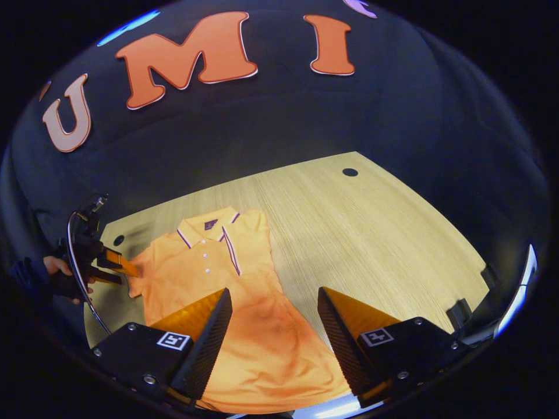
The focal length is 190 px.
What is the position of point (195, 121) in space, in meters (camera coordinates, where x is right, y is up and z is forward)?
(-0.220, 0.271, 0.418)

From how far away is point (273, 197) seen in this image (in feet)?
1.763

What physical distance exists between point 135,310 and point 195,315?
14.65 inches

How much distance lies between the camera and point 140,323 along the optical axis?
9.58 inches

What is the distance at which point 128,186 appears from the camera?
0.487m

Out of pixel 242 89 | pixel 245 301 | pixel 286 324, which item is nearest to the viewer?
pixel 286 324

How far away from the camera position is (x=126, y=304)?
0.276m

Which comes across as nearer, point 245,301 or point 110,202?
point 245,301

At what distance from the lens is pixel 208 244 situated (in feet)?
1.355

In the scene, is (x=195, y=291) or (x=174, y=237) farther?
(x=174, y=237)

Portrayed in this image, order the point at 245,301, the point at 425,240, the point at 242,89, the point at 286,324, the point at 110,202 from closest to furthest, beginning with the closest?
the point at 286,324, the point at 245,301, the point at 425,240, the point at 242,89, the point at 110,202

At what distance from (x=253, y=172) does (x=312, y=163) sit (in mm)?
221

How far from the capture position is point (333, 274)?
1.072 feet

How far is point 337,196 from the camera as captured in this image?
0.504m

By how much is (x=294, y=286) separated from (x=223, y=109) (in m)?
0.504

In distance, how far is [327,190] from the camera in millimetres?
536

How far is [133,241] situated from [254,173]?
487 mm

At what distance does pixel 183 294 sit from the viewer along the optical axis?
30.6 cm

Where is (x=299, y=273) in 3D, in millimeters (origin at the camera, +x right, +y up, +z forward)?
(40, -138, 340)

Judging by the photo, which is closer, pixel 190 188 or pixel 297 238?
pixel 297 238

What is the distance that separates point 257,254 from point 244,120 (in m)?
0.401

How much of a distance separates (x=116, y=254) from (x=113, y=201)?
1.173ft

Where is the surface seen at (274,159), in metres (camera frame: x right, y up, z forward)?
(-0.015, 0.193, 0.619)
